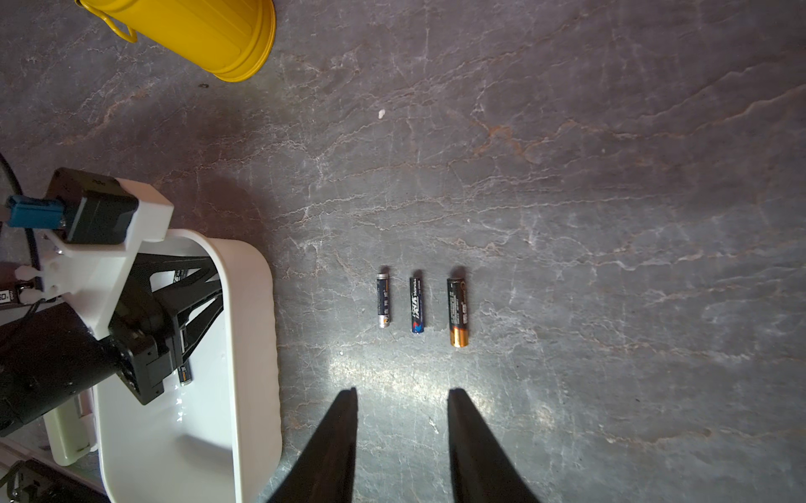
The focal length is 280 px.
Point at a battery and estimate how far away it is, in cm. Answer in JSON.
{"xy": [457, 289], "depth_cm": 21.5}
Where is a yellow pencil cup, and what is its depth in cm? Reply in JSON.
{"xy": [219, 34], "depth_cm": 23.0}
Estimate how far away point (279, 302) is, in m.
0.276
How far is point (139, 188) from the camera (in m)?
0.173
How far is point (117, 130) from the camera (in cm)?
33.3
